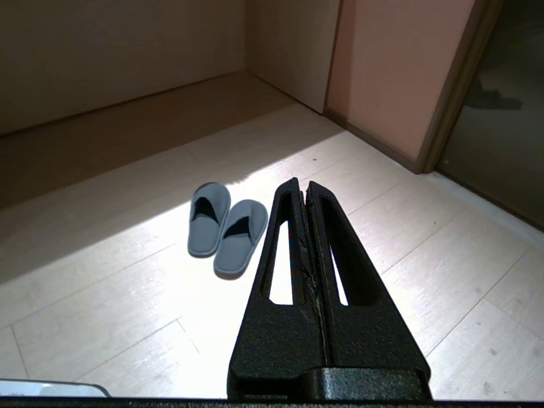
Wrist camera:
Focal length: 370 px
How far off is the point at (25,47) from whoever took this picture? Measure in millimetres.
1174
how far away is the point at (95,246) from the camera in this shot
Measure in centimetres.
94.5
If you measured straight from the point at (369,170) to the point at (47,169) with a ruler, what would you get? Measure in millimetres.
1045
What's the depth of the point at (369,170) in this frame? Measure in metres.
1.239
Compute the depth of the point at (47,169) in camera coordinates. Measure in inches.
45.6
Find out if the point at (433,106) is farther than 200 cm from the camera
No
